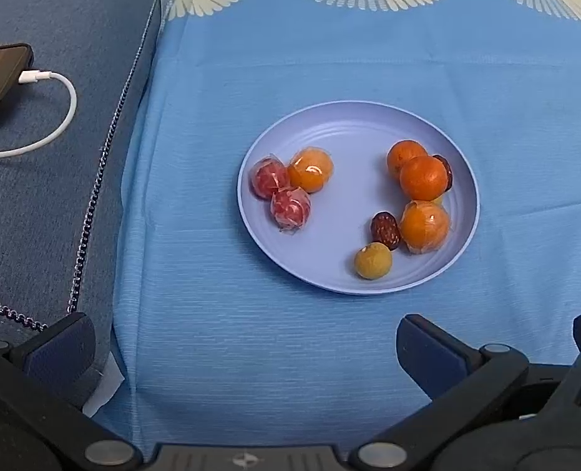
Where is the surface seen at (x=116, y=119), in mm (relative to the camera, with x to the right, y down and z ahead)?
(-164, -110, 408)

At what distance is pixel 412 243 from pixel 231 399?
173 millimetres

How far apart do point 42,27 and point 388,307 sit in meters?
0.365

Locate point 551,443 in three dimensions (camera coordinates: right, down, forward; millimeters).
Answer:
(42, 34, 60)

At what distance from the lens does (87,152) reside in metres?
0.345

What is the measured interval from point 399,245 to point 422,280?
4.2cm

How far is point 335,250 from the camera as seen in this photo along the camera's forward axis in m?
0.362

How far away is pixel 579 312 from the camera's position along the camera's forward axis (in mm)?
319

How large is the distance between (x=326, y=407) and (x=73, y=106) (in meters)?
0.257

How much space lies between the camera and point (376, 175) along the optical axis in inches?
15.70

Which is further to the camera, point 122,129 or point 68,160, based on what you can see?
point 122,129

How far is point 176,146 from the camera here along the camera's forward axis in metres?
0.431

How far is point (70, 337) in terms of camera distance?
0.115 metres

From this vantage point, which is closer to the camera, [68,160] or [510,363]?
[510,363]

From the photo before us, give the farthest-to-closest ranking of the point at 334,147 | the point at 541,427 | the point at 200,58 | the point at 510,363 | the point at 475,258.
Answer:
the point at 200,58
the point at 334,147
the point at 475,258
the point at 510,363
the point at 541,427

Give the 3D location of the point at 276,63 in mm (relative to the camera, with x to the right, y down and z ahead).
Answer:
(-14, -195, 502)

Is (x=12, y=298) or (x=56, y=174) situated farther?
(x=56, y=174)

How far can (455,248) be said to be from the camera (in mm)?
344

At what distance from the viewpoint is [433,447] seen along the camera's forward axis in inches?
2.57

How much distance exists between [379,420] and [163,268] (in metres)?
0.199

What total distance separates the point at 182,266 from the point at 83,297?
0.287ft

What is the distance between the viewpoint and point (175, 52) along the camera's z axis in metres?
0.512

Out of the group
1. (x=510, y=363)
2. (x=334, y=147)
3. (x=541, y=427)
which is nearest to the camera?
(x=541, y=427)
